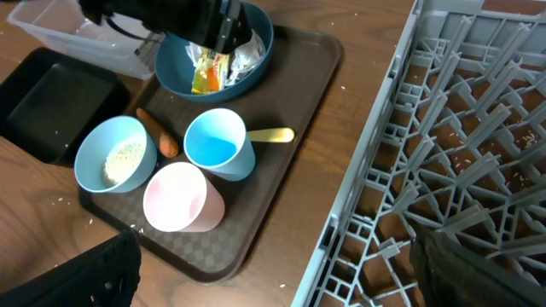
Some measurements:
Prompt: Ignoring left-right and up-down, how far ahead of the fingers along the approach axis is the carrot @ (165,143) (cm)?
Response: 30.8 cm more.

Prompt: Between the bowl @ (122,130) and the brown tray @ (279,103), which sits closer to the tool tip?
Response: The brown tray sits closer.

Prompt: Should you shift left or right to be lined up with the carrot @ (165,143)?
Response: Confirmed: left.

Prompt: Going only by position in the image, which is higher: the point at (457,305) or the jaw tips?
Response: The jaw tips are higher in the image.

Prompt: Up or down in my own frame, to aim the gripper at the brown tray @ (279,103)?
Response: You'd move down.

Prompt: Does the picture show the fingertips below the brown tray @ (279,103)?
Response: Yes.

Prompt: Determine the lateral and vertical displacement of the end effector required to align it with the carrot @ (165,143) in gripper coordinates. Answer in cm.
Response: You'd move 15.8 cm to the left and 8.9 cm down.

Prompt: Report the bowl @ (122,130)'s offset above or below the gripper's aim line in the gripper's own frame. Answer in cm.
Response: The up/down offset of the bowl @ (122,130) from the tool axis, in the tool frame, is 7.8 cm down.

